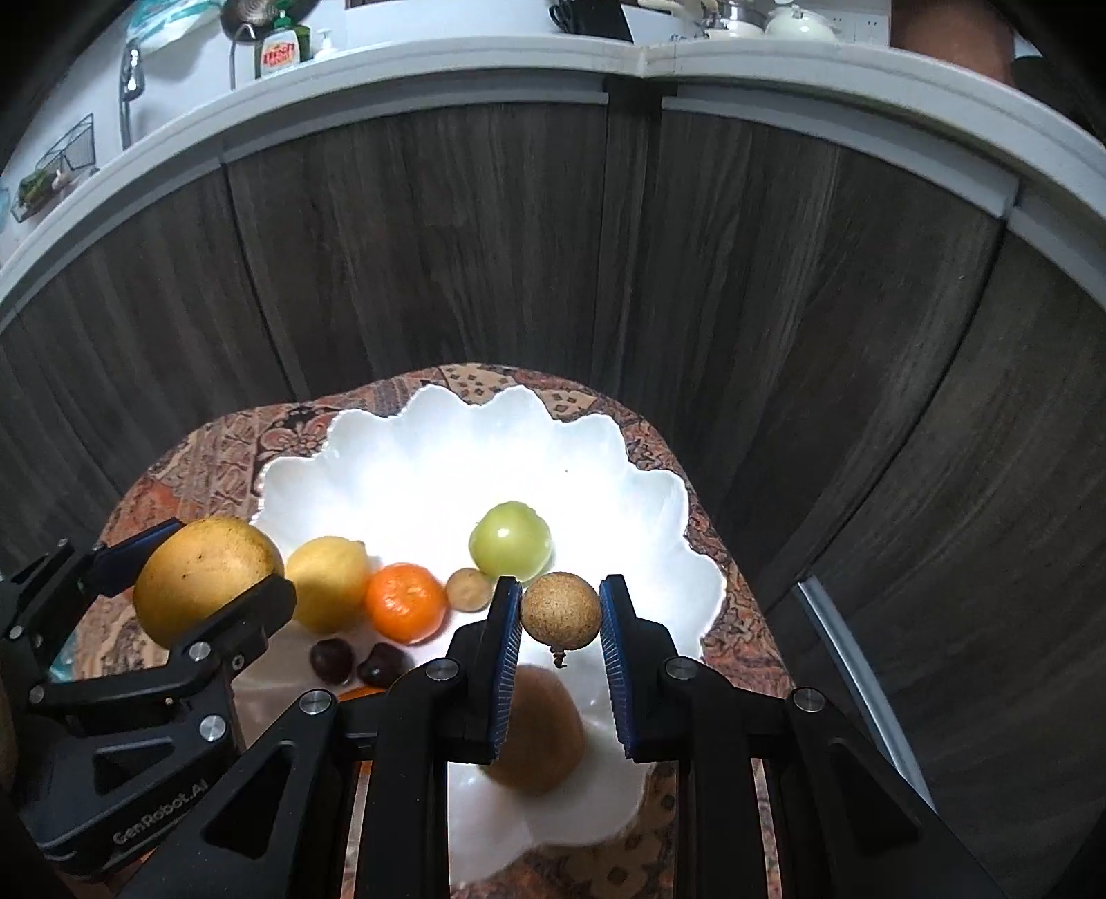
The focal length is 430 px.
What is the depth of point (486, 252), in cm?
41.9
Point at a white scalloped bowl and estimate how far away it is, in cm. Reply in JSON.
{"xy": [408, 482], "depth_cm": 28.4}
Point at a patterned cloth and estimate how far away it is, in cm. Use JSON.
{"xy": [209, 476], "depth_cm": 30.9}
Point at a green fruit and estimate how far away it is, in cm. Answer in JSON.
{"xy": [512, 541], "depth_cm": 22.8}
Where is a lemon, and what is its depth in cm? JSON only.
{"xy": [328, 569], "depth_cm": 20.3}
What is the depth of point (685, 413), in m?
0.46
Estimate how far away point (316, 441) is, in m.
0.34
